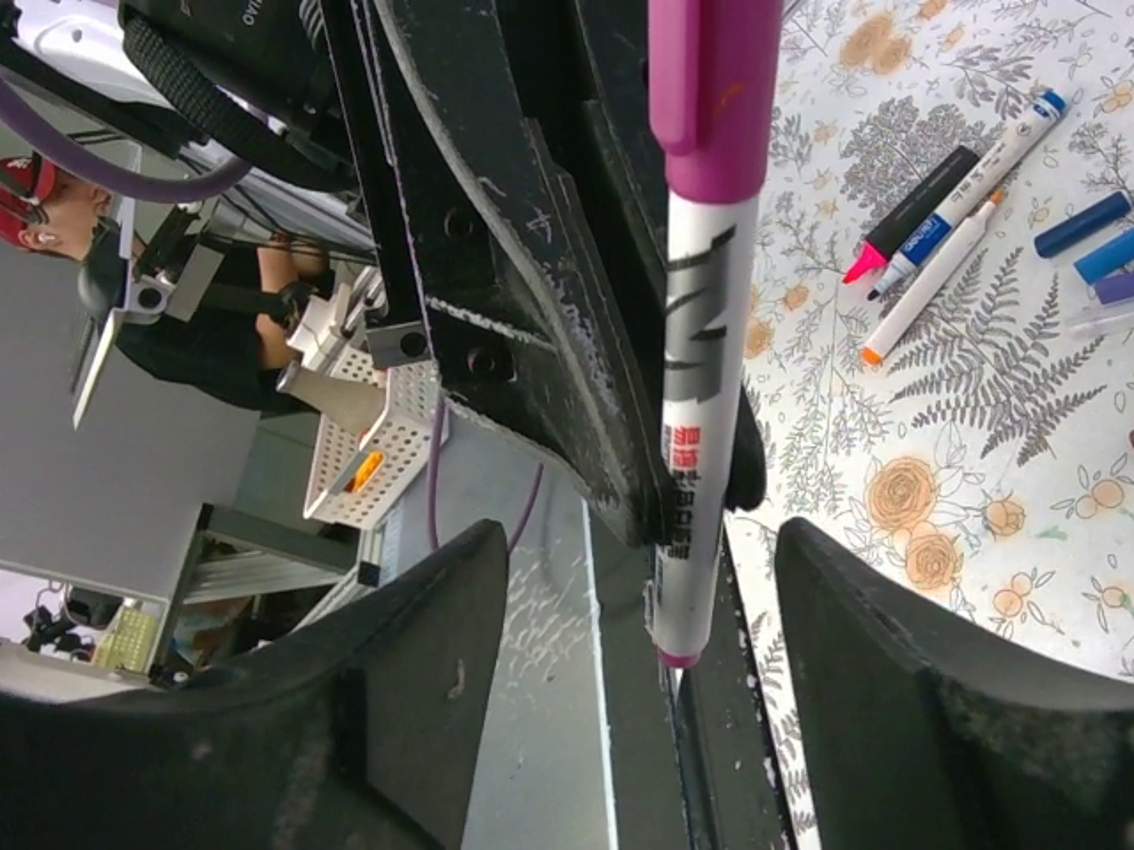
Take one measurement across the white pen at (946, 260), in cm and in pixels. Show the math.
Actual size ≈ 11.3 cm
Opposite edges: (867, 361), (1001, 192)
Size in the image = √((1001 - 867)² + (361 - 192)²) = 216 px
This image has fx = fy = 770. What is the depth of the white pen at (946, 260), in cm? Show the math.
Distance from the camera = focal length × actual size / size in the image = 770 × 11.3 / 216 = 40.3 cm
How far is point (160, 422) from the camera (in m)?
2.28
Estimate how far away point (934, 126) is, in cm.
47.2
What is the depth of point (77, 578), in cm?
199.9
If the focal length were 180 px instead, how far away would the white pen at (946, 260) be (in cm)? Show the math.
Distance from the camera = focal length × actual size / size in the image = 180 × 11.3 / 216 = 9.4 cm
